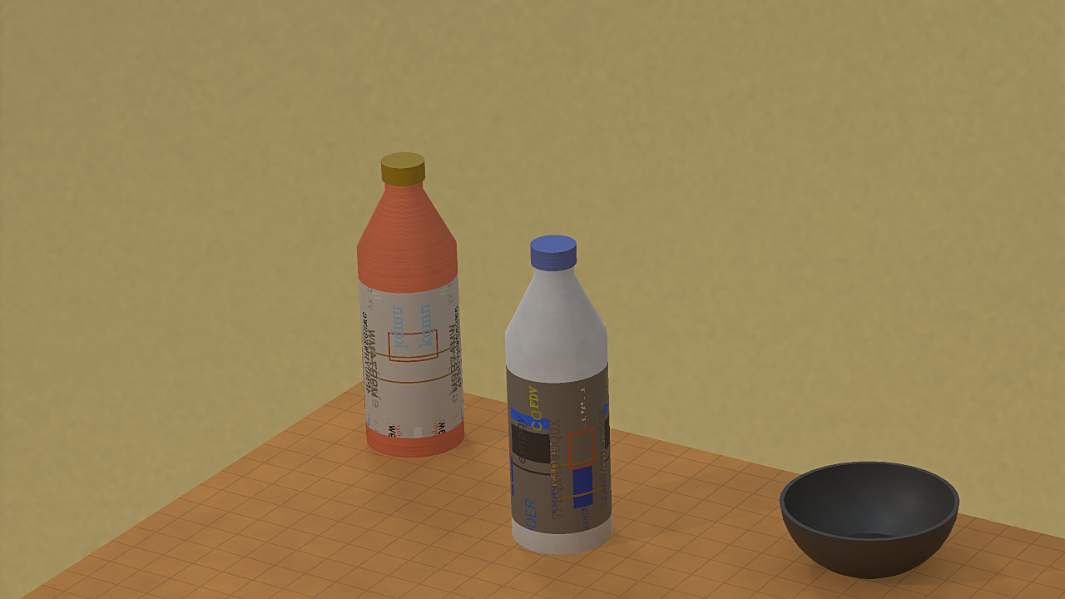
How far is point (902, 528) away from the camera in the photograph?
2.77m

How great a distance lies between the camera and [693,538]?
2791mm

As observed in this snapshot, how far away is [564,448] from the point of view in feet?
9.01

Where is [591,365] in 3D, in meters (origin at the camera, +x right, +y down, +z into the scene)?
(0.038, 0.043, 2.731)

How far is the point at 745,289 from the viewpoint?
5.38 metres

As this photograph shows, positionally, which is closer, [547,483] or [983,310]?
[547,483]

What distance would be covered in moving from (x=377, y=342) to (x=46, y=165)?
9.919ft

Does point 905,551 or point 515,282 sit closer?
point 905,551

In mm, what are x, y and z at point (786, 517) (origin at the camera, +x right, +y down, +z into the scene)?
(164, 141, 2719)

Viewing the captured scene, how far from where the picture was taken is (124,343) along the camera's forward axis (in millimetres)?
5282

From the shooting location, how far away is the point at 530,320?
272.5 centimetres

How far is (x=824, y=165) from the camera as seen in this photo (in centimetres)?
576.3

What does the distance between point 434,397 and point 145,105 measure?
321.1cm

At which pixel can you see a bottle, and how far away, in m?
(558, 409), 2.734 m

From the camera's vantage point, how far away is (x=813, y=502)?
9.111 feet

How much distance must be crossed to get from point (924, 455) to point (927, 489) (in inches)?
84.71

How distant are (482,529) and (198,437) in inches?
88.07

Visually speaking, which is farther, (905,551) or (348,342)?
(348,342)
